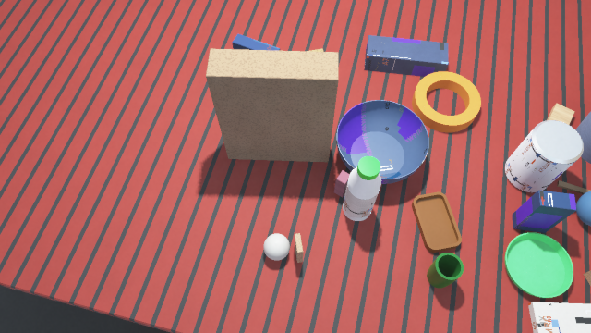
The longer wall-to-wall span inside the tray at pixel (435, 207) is 8.2 centimetres.
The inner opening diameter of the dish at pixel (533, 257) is 9.4 centimetres.
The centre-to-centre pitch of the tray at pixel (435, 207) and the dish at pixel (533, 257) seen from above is 15.7 centimetres.
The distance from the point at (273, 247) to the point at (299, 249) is 4.1 centimetres.
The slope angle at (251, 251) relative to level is 0°.
